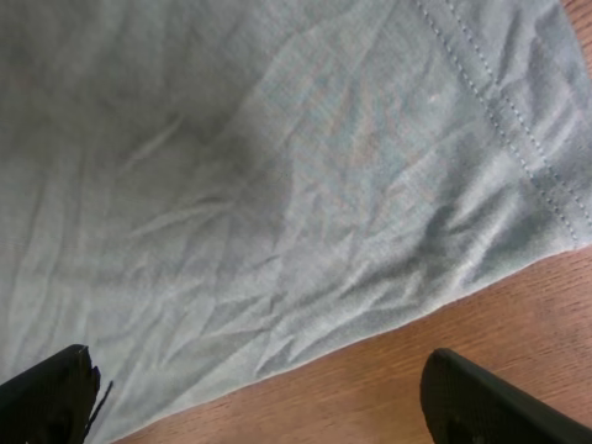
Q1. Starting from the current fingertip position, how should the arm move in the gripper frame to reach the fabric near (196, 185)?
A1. 2.4 centimeters to the left / 2.0 centimeters up / 7.2 centimeters forward

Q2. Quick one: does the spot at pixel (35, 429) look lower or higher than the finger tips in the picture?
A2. lower

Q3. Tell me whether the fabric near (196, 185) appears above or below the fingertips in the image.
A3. above

